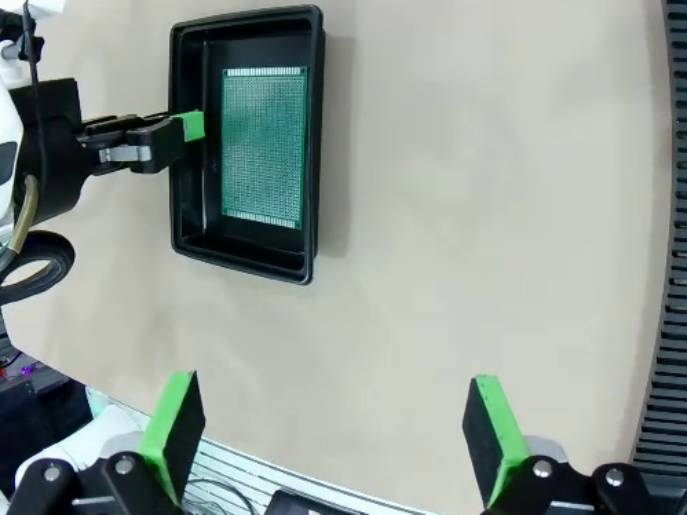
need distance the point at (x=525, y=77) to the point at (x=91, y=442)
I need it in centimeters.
84.5 cm
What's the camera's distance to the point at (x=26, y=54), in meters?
0.231 m
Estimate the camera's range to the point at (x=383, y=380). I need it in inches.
14.4 in
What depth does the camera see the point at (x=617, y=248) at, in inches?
10.3 in
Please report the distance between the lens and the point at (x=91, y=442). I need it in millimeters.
743 mm
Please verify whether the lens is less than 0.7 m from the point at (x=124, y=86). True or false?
True
